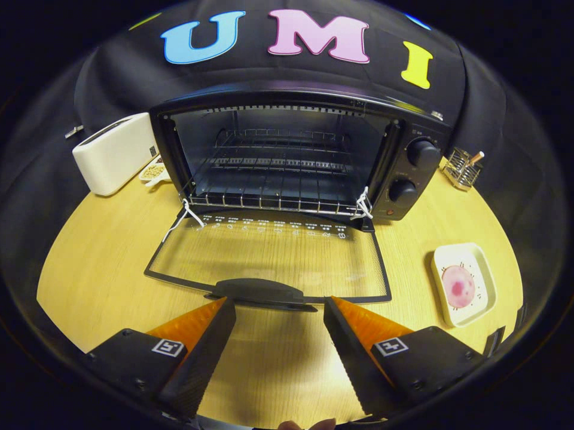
6 inches — is the small dish seen at (152, 172) closer than that to the camera?
no
Could you estimate how far the surface at (350, 278) is from the camera? (in inches)
8.6
Does the surface at (191, 324) fall at a range of less than 2.2 inches from the camera?
no
Need the closer of the surface at (376, 163) and the surface at (198, 106) to the camera.
surface at (198, 106)
